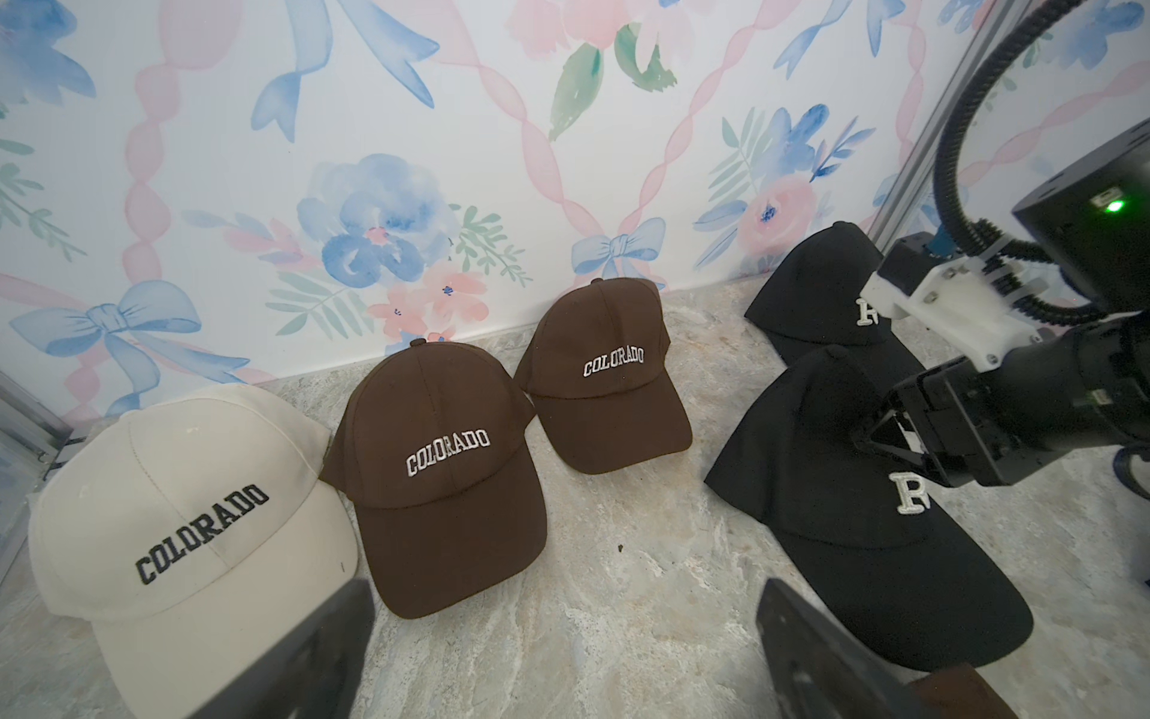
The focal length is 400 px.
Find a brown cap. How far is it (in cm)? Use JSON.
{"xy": [593, 375], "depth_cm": 43.7}
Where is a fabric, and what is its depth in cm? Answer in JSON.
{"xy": [193, 480], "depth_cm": 29.4}
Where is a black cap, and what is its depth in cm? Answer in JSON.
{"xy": [904, 577], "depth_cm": 33.7}
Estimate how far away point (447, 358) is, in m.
0.376
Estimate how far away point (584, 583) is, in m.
0.338
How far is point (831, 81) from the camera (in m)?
0.518
